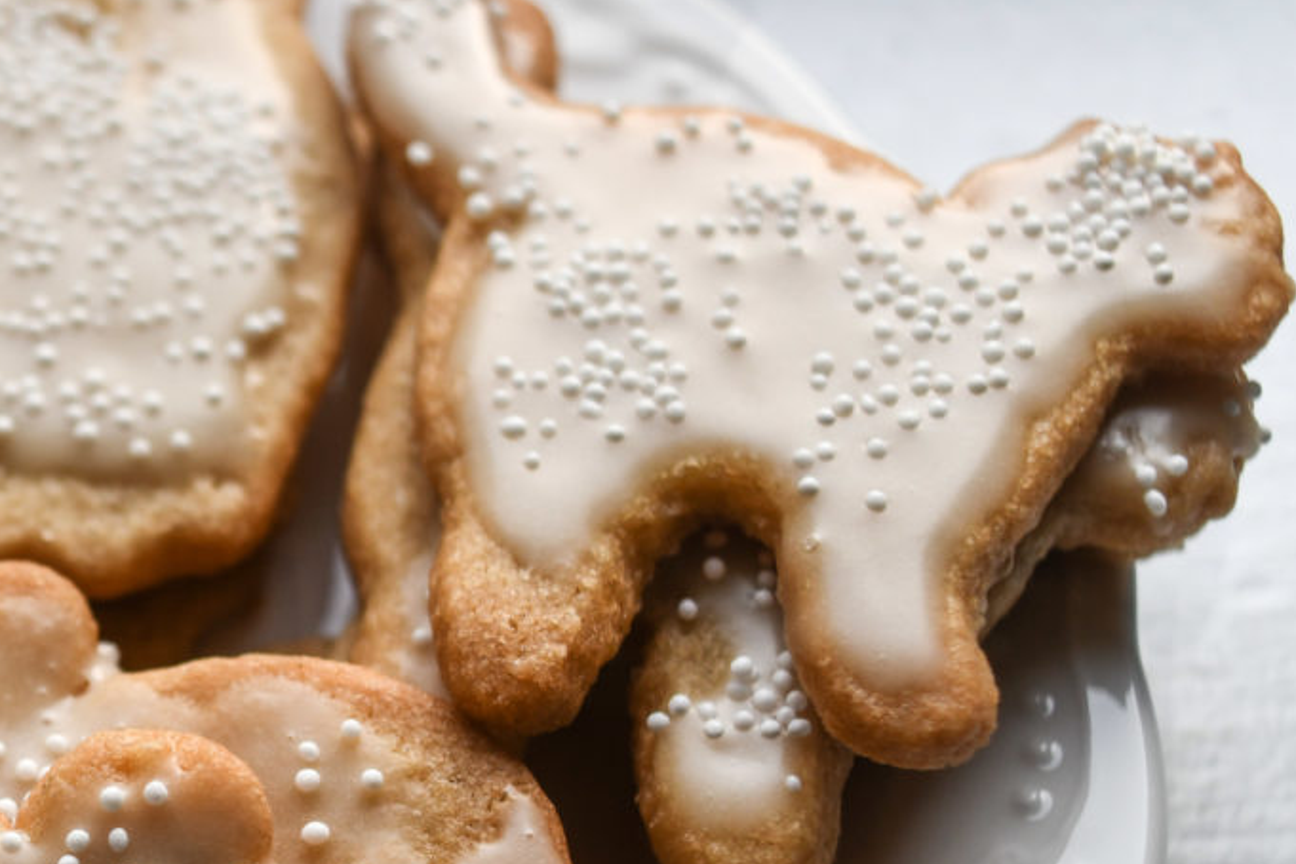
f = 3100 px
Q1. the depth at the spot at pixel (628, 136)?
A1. About 9.3 inches.

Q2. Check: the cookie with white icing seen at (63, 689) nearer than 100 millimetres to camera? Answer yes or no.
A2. no

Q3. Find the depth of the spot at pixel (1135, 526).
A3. The spot at pixel (1135, 526) sits about 8.8 inches away.

